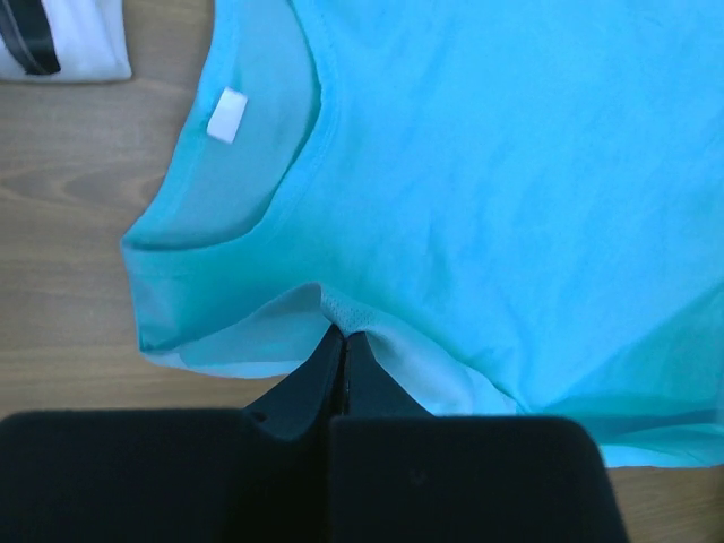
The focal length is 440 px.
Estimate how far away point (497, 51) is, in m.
0.275
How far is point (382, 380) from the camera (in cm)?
9.4
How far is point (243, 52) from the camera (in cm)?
23.3
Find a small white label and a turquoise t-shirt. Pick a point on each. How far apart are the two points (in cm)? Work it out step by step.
Small white label: at (222, 127), depth ≈ 23.4 cm
Turquoise t-shirt: at (476, 183), depth ≈ 29.7 cm
Gap in the image plane ≈ 15.2 cm
Depth gap = 29.7 − 23.4 = 6.3 cm
Distance = √(gap in the image plane² + depth gap²) = √(15.2² + 6.3²) = 16.5 cm
